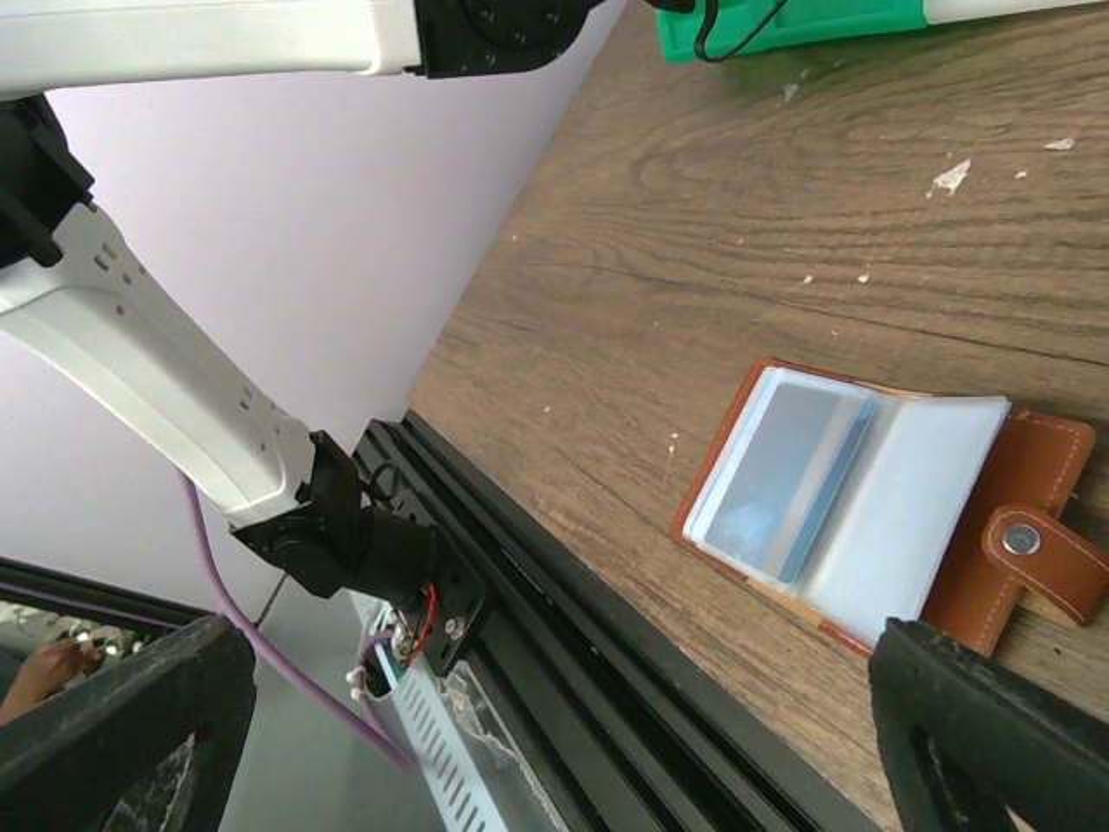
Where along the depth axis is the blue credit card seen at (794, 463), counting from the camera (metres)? Maybe 0.301 metres.
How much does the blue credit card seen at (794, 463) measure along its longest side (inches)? I'd say 3.4 inches.
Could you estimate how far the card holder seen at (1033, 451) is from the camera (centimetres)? It's roughly 22.6 centimetres from the lens.
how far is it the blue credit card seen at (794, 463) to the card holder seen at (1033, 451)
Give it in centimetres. Around 9.3 centimetres.
